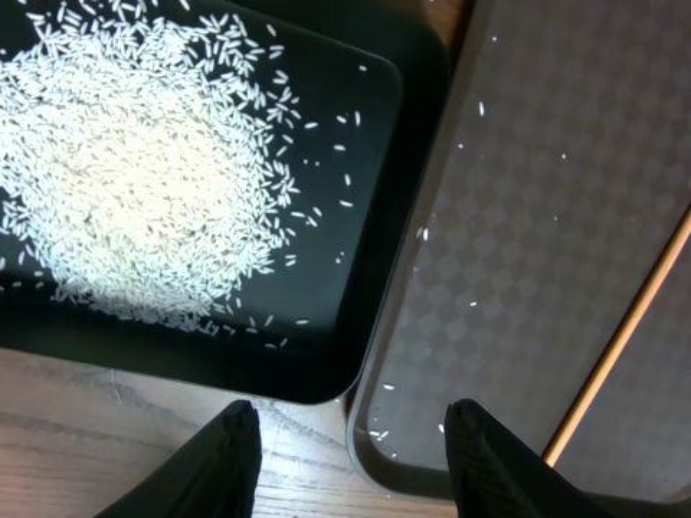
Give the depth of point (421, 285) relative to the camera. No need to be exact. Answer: ~27 cm
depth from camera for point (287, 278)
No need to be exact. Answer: ~25 cm
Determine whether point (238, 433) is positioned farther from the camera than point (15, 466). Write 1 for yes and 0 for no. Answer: 0
